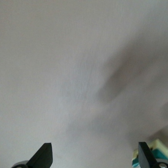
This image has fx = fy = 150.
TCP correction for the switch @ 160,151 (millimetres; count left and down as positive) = (-79, +16)
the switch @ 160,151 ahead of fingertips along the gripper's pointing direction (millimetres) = 12
